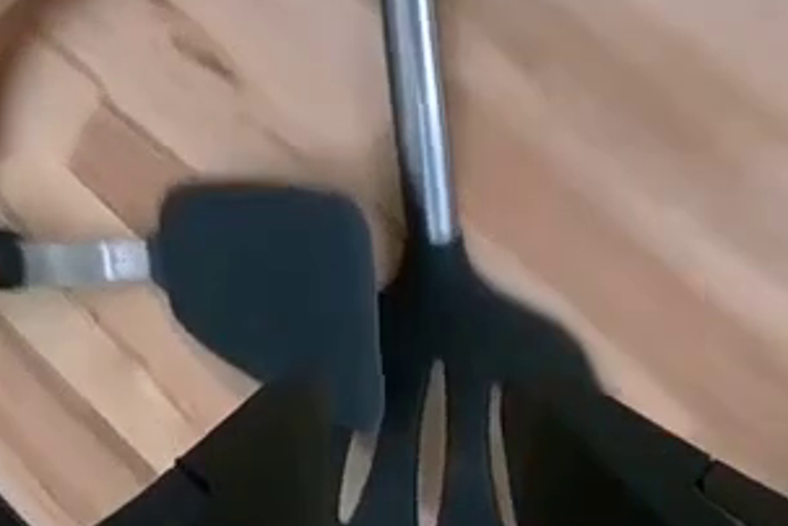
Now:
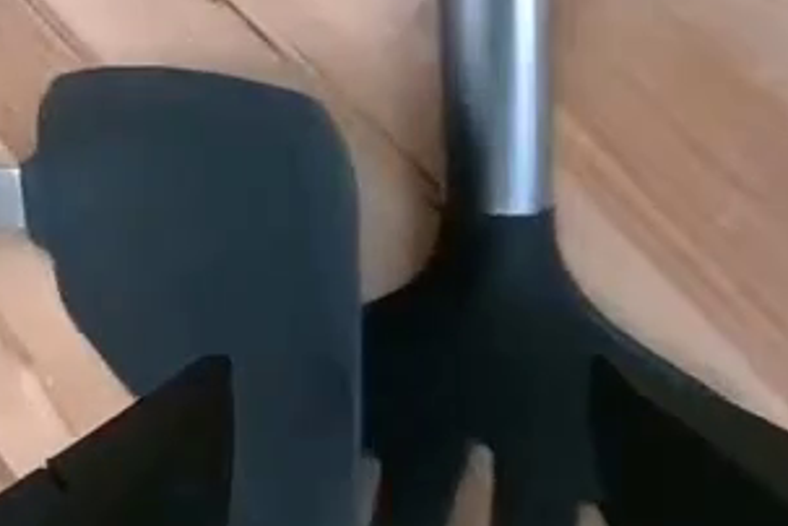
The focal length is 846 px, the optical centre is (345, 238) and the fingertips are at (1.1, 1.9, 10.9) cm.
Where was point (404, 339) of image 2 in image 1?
[391, 312]
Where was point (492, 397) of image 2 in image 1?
[442, 335]
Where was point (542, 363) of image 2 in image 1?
[465, 314]
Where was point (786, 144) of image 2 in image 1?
[566, 199]
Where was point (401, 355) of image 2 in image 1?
[391, 321]
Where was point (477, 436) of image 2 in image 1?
[435, 354]
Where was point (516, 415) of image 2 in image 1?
[456, 343]
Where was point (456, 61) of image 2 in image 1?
[406, 166]
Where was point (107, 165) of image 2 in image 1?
[216, 242]
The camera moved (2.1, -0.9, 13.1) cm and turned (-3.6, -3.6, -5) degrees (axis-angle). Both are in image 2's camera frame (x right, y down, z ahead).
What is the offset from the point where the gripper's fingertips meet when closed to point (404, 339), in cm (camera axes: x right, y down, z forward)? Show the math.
Same point in image 1: (391, 312)
Lens distortion: small
Without the rotation = (391, 312) rotated by (3.6, 3.6, 5) degrees = (440, 265)
Disparity in y = 265 − 339 = -74 px
Pixels from centre = 265 − 238 = 27 px
Depth = (focal length × move down − pixels from centre × move ahead) / disparity = (846 × (-0.9) − 27 × 13.1) / (-74) = (-761.4 − 353.7) / (-74) = -1115.1 / (-74) = 15.1 cm
Right of the camera = (x − centre x) × depth / focal length = (404 − 345) × 15.1 / 846 = 1.1 cm
Down from the camera = (y − centre y) × depth / focal length = (339 − 238) × 15.1 / 846 = 1.8 cm
Offset = (right, down, depth) − fingertips = (1.1, 1.8, 15.1) − (1.1, 1.9, 10.9) = (0.0, -0.1, 4.2) cm
Would closing now pinch that exact spot? no
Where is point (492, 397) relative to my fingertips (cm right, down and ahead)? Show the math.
Same point in image 1: (442, 335)
Lens distortion: small
Without the rotation = (442, 335) rotated by (3.6, 3.6, 5) degrees = (489, 293)
Disparity in y = 293 − 397 = -104 px
Pixels from centre = 293 − 238 = 55 px
Depth = (focal length × move down − pixels from centre × move ahead) / disparity = (846 × (-0.9) − 55 × 13.1) / (-104) = (-761.4 − 720.5) / (-104) = -1481.9 / (-104) = 14.2 cm
Right of the camera = (x − centre x) × depth / focal length = (492 − 345) × 14.2 / 846 = 2.5 cm
Down from the camera = (y − centre y) × depth / focal length = (397 − 238) × 14.2 / 846 = 2.7 cm
Offset = (right, down, depth) − fingertips = (2.5, 2.7, 14.2) − (1.1, 1.9, 10.9) = (1.4, 0.8, 3.3) cm
Would closing now pinch that exact spot? no
